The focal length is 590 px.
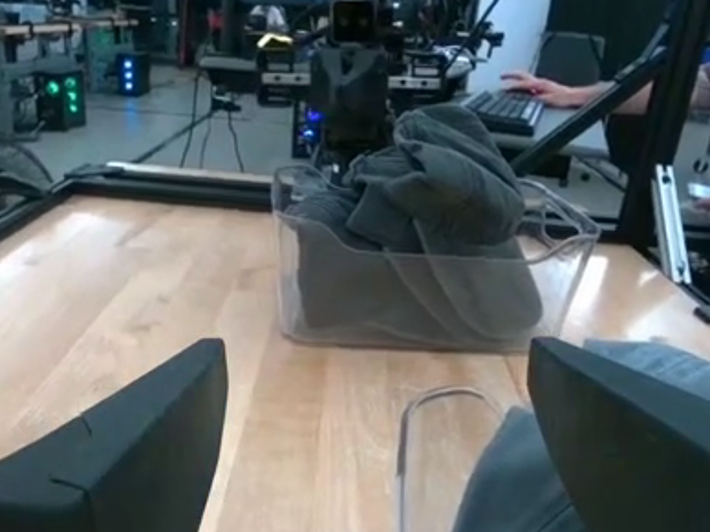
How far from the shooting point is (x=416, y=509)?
1.071ft

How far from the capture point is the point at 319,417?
0.388m

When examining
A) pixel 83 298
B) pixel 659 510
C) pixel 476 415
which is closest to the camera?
pixel 659 510

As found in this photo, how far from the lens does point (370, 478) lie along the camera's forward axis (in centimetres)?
34.3

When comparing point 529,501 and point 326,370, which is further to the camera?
point 326,370

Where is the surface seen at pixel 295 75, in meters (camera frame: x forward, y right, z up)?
(0.571, -0.059, 0.186)

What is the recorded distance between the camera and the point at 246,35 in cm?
117.2

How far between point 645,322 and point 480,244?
233mm

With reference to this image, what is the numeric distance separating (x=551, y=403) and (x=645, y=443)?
2.3cm

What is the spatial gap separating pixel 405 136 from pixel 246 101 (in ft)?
2.845

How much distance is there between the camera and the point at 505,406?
0.421m

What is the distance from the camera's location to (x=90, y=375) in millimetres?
402

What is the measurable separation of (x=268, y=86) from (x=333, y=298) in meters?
0.249

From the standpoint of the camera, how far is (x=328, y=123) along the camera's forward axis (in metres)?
0.546

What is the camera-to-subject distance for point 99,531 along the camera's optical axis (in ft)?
0.194

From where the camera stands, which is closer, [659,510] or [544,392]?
[659,510]

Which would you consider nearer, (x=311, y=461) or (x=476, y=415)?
(x=311, y=461)

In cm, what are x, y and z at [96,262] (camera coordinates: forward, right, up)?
(56.8, -25.6, 0.3)

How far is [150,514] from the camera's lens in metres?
0.072

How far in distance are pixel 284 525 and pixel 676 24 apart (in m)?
0.687

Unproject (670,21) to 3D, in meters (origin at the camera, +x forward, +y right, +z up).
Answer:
(0.692, 0.360, 0.281)

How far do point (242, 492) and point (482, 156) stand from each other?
30.5cm

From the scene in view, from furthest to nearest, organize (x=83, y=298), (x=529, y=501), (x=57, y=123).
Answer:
(x=57, y=123) → (x=83, y=298) → (x=529, y=501)
